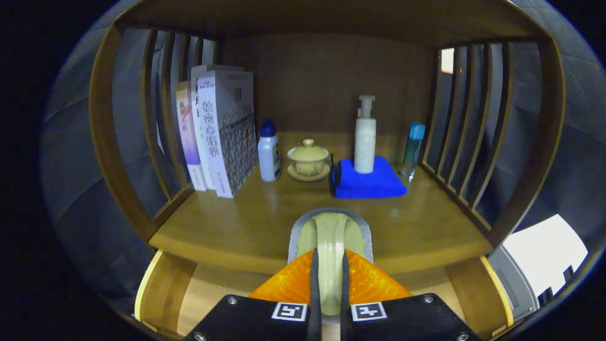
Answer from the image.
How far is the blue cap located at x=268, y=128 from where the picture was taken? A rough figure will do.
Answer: 35 centimeters.
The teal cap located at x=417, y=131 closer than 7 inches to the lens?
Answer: No.
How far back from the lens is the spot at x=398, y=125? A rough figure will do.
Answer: 43 centimeters.
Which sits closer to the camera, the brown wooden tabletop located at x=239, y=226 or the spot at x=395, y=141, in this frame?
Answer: The brown wooden tabletop located at x=239, y=226.
